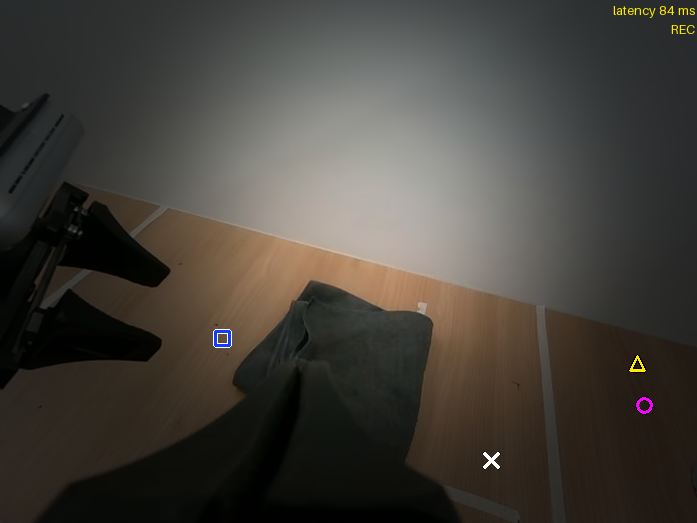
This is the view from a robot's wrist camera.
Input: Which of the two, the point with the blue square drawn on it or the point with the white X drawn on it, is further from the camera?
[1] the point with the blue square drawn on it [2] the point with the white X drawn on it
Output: [1]
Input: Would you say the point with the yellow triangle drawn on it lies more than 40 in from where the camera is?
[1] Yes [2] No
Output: [2]
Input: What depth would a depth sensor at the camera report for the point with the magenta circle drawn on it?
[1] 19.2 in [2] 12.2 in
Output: [1]
